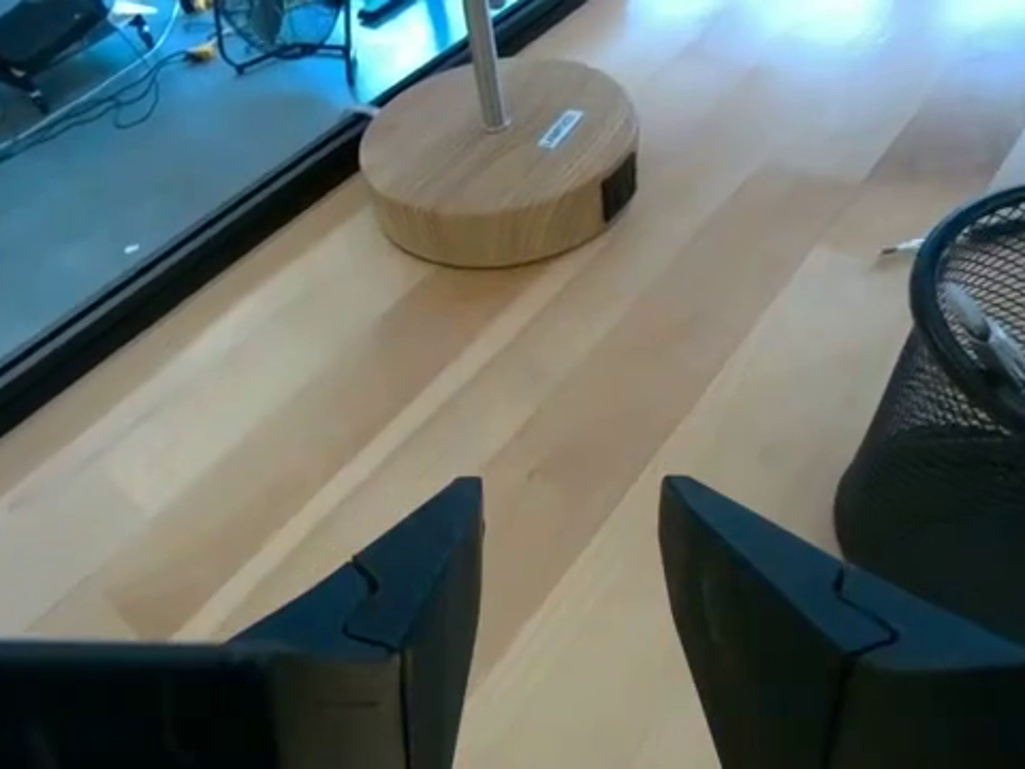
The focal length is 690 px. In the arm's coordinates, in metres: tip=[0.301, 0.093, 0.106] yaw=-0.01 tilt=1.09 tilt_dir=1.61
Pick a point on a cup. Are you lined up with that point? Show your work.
Cup: pixel (1019, 451)
Where the gripper would land, going straight down: (569, 741)
Offset right in the picture ≈ 0.096 m
Offset up in the picture ≈ 0.026 m
Picture right, in the arm's axes = (cos(yaw), sin(yaw)) = (cos(-0.01), sin(-0.01)) = (1.000, -0.010)
Picture up, in the arm's axes = (-sin(yaw), cos(yaw)) = (0.010, 1.000)
Move = offset right × picture right + offset up × picture up = 0.096 × (1.000, -0.010) + 0.026 × (0.010, 1.000) = (0.096, 0.025) m
New position = tip + move = (0.301, 0.093) + (0.096, 0.025) = (0.397, 0.118) m
Length of the move = √(0.096² + 0.025²) = 0.099 m
Lined up (within 0.02 m)? 0.099 ≥ 0.02, so no
